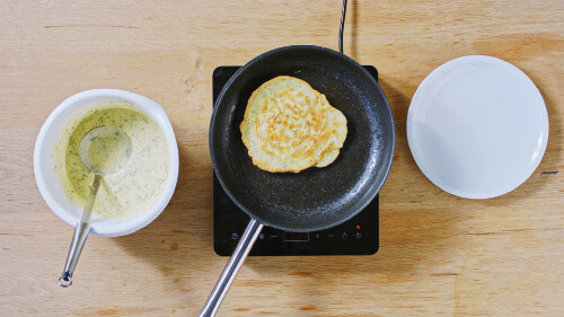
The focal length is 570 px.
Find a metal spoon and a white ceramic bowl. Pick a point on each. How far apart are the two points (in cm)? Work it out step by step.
Metal spoon: at (100, 163), depth ≈ 87.4 cm
White ceramic bowl: at (54, 181), depth ≈ 83.0 cm
Difference across the image ≈ 6.0 cm
Depth difference = 87.4 − 83.0 = 4.4 cm
Distance = √(difference across the image² + depth difference²) = √(6.0² + 4.4²) = 7.4 cm
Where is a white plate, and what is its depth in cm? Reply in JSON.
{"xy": [477, 126], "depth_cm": 93.1}
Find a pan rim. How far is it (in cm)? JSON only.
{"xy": [385, 163], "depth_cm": 88.6}
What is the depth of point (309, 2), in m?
0.943
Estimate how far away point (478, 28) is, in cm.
94.6
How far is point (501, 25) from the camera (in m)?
0.947
